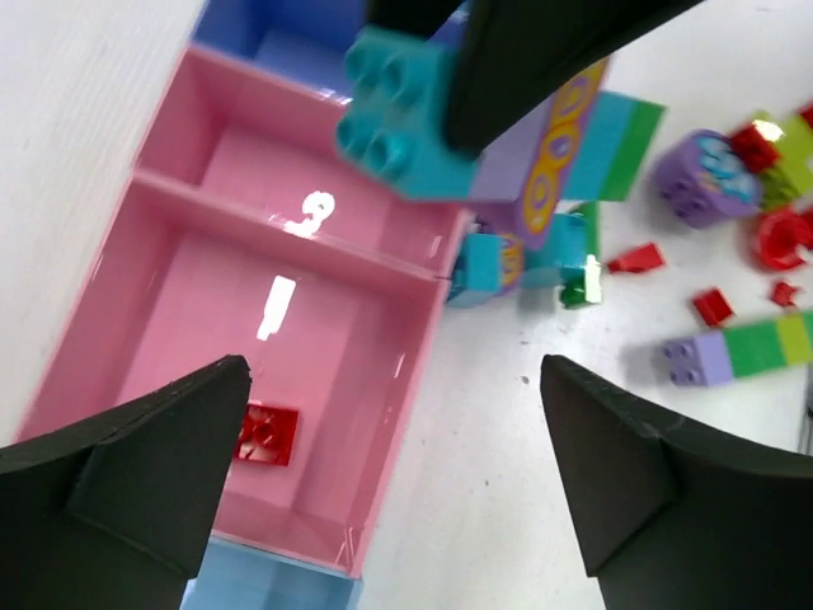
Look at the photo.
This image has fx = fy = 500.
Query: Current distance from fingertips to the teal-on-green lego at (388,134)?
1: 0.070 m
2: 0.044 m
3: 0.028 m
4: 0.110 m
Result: 1
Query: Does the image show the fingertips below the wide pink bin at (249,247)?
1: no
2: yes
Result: 2
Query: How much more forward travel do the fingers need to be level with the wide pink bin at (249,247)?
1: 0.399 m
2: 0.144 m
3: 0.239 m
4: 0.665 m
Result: 2
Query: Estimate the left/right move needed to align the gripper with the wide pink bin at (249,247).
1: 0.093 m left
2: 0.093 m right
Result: 1
